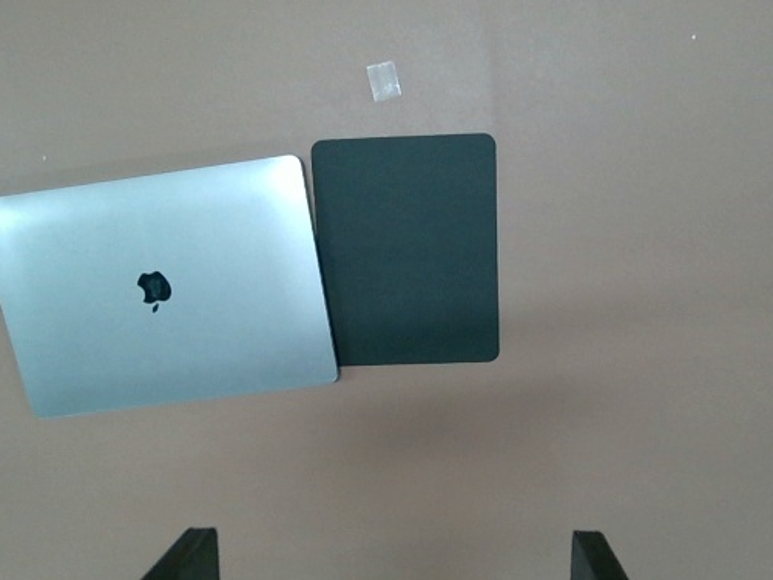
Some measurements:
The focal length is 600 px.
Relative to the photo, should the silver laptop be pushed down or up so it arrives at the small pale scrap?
Up.
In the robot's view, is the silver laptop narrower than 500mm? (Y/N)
Y.
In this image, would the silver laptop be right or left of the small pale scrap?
Left.
